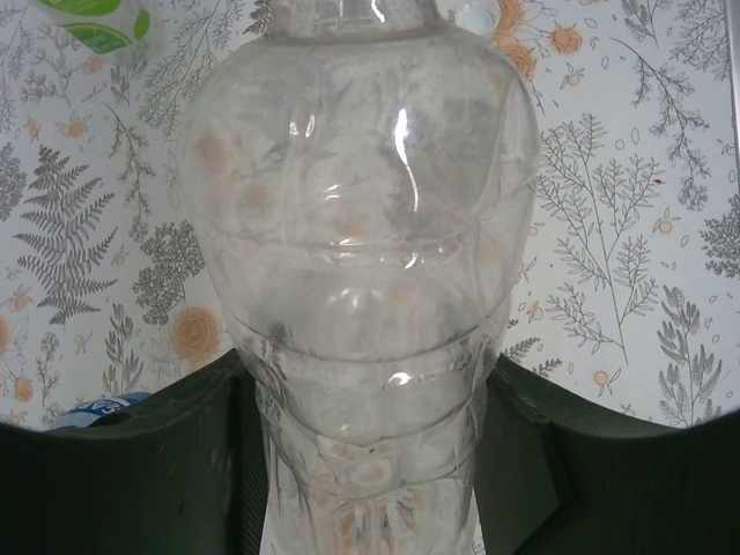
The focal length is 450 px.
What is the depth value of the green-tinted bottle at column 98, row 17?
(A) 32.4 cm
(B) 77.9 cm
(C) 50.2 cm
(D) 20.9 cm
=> A
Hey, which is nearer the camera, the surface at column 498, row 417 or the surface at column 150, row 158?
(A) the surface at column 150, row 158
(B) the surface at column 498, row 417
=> B
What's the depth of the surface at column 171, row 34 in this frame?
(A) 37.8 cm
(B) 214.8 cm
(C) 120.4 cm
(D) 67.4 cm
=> A
